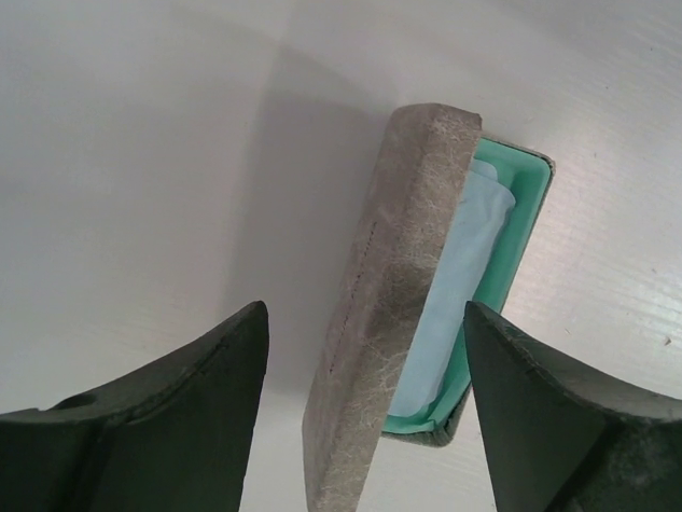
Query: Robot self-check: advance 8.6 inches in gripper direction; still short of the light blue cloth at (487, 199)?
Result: Nope.
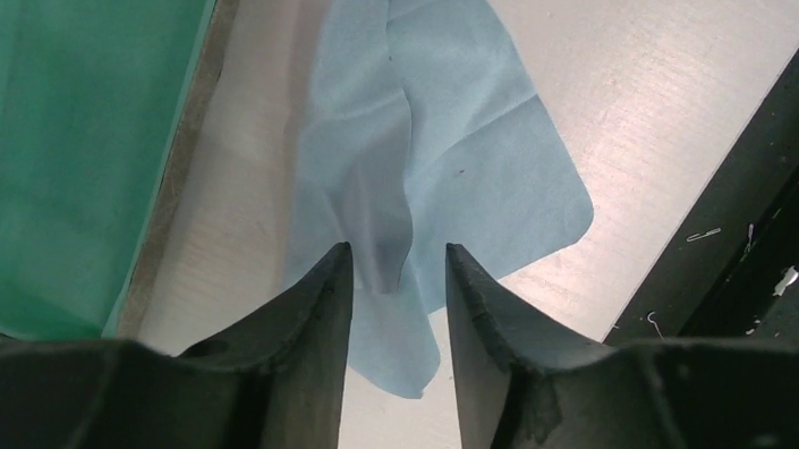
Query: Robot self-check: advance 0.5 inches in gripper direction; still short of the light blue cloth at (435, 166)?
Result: Yep.
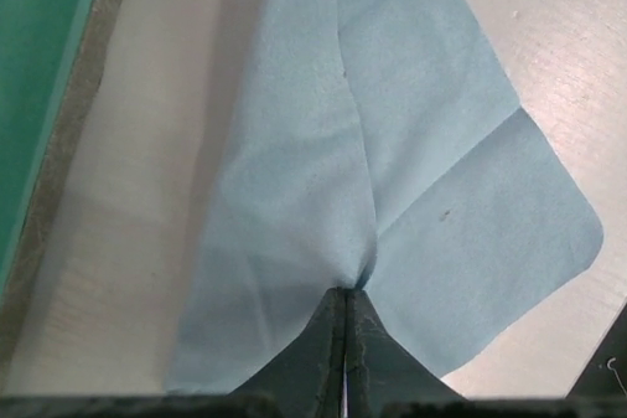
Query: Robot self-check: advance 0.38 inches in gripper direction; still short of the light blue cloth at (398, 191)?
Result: Yep.
